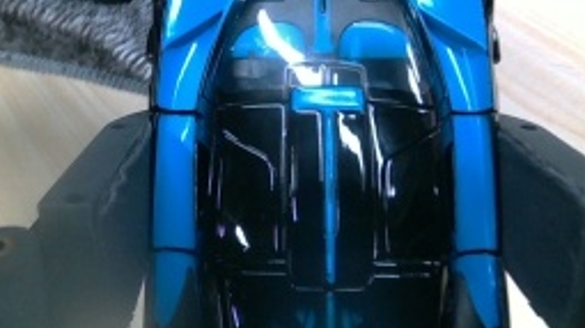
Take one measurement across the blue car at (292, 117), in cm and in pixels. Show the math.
Physical size ≈ 5.6 cm
Endpoints: (152, 116), (494, 119)
Size in the image = √((494 − 152)² + (119 − 116)²) = 342 px
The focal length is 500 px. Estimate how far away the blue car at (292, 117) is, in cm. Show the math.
Distance from the camera = focal length × physical size / size in the image = 500 × 5.6 / 342 = 8.2 cm
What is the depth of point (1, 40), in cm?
16.0
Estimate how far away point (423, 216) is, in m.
0.079
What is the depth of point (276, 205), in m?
0.078
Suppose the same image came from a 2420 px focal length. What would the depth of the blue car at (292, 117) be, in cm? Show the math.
Distance from the camera = focal length × physical size / size in the image = 2420 × 5.6 / 342 = 39.6 cm
